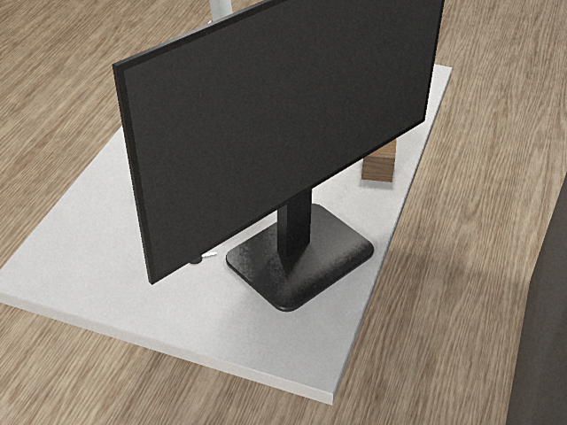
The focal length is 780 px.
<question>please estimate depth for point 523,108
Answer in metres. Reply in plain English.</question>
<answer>About 2.72 meters.</answer>
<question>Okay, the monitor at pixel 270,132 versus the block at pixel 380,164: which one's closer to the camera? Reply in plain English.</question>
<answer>the monitor</answer>
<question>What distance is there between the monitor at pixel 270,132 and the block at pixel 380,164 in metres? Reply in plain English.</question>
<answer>roughly 0.42 meters</answer>
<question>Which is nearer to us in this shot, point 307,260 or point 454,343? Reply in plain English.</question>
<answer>point 307,260</answer>
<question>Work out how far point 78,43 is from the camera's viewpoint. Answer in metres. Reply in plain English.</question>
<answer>That's 3.00 meters.</answer>
